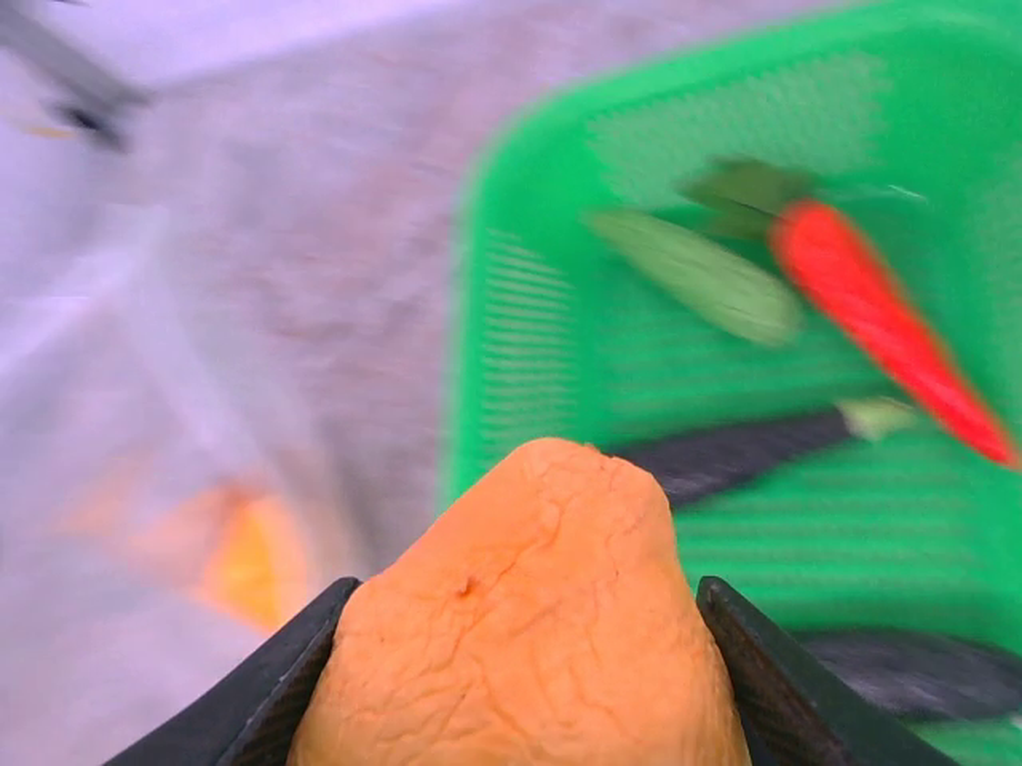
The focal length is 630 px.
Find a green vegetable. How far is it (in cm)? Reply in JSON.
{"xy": [732, 294], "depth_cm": 31.1}
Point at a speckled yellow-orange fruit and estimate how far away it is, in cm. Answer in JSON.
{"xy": [534, 637], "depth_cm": 7.2}
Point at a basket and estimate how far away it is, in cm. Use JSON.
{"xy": [888, 96], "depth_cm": 27.7}
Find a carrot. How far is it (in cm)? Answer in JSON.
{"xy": [824, 254], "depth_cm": 30.0}
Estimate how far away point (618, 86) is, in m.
0.305
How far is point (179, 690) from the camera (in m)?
0.441
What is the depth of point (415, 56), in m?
0.526
